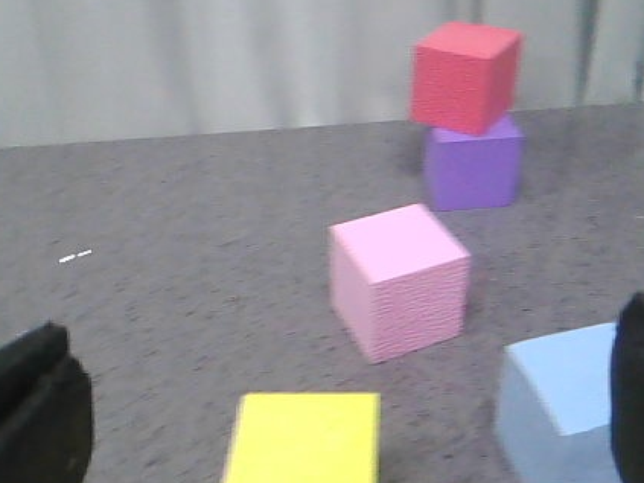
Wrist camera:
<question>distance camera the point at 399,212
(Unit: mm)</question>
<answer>457 mm</answer>
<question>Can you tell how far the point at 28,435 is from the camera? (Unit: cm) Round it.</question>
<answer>8 cm</answer>
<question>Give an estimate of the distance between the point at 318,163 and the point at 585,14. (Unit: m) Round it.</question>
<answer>0.28 m</answer>
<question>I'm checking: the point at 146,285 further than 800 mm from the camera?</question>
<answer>No</answer>
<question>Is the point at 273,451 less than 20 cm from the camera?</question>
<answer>No</answer>
